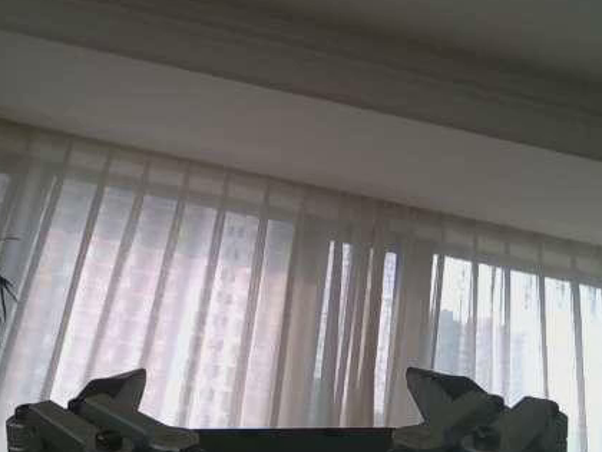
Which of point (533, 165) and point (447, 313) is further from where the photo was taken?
point (447, 313)

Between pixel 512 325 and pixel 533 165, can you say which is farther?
pixel 512 325

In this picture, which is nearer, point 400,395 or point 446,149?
point 446,149

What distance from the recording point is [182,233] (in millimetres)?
2572

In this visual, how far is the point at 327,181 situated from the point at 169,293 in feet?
2.84

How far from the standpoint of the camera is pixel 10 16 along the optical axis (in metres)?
1.78

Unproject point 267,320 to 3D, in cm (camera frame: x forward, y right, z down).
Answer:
(251.9, -15.3, 42.5)

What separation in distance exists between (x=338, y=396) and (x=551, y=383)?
3.394ft

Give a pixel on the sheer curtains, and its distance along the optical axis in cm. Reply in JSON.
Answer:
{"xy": [361, 329], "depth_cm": 260.0}

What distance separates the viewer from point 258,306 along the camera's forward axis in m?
2.53

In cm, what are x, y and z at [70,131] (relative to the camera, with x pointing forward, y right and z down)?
(244.1, -102.1, -42.1)

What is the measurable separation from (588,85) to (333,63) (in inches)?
35.37

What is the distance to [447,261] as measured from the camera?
2.85 metres

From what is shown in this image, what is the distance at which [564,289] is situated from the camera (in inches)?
115.34

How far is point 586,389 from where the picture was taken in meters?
2.75

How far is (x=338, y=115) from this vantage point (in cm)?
201.5

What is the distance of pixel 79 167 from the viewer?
8.447ft

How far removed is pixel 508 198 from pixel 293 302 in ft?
3.35
